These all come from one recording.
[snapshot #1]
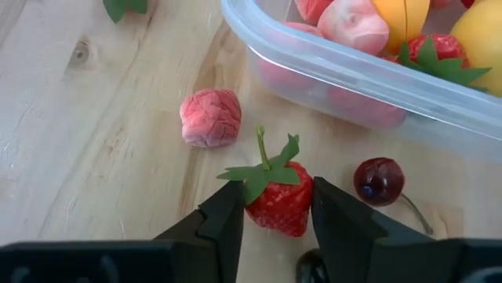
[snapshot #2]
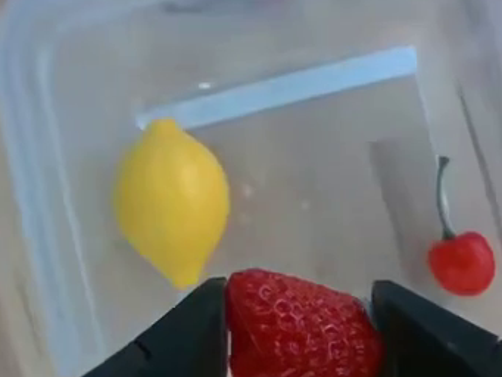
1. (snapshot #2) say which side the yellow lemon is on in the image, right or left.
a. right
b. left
b
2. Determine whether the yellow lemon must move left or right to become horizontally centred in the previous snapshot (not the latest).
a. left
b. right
a
